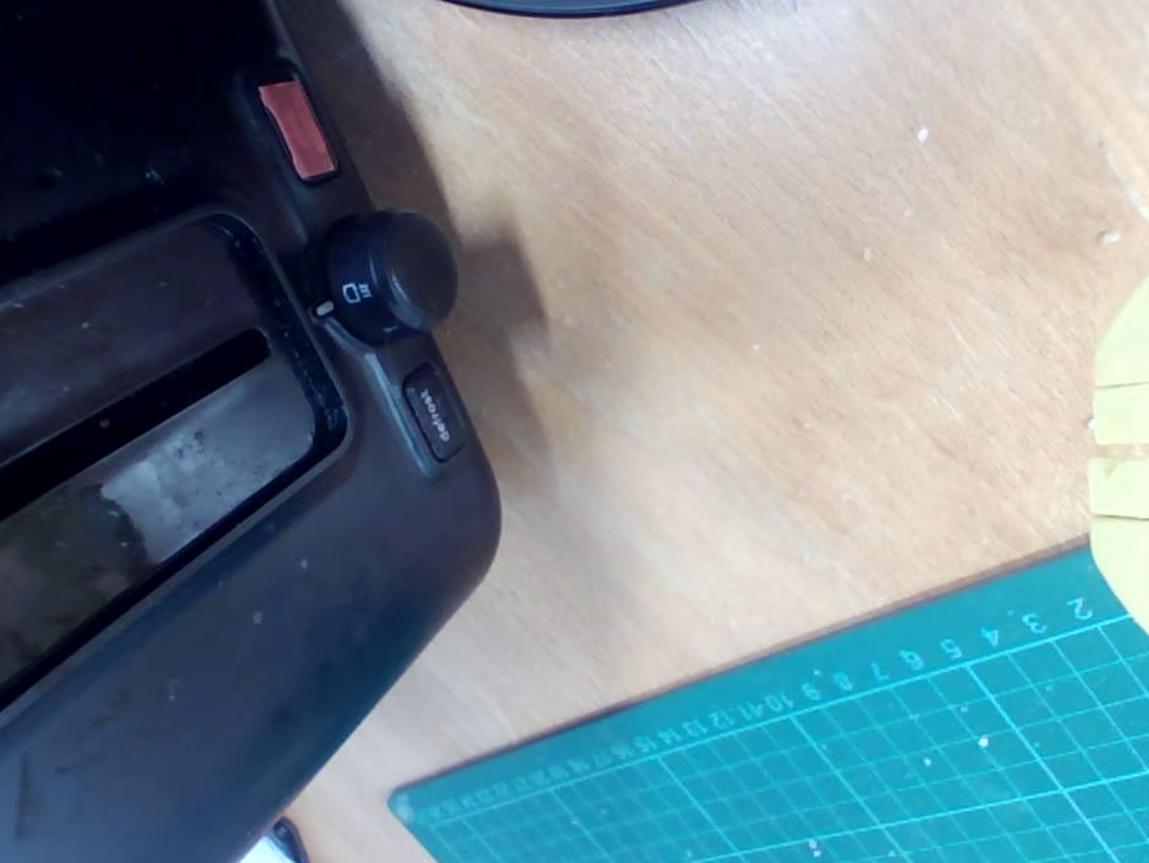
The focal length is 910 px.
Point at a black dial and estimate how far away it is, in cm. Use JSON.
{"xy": [387, 250], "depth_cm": 29.6}
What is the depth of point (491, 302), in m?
0.38
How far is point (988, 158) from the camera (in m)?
0.28
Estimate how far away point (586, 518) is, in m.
0.41
